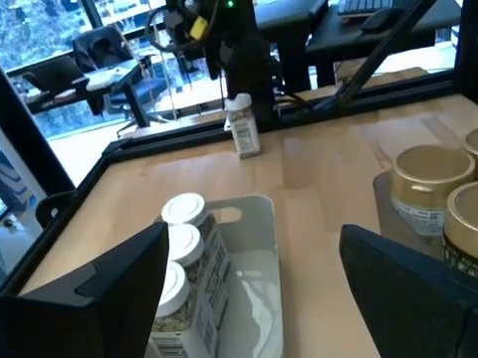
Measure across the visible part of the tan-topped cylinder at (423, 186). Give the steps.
Physical span ≈ 7.2 cm
Opposite edges: (404, 220), (446, 148)
Span in pixels = √((446 − 404)² + (220 − 148)²) = 83 px
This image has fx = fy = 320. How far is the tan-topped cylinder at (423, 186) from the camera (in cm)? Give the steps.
Depth = focal length × physical span / span in pixels = 320 × 7.2 / 83 = 27.8 cm
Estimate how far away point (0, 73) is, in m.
1.143
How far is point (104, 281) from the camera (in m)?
0.065
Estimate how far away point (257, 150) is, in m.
0.578
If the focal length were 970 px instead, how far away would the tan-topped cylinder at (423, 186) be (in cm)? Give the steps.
Depth = focal length × physical span / span in pixels = 970 × 7.2 / 83 = 84.1 cm
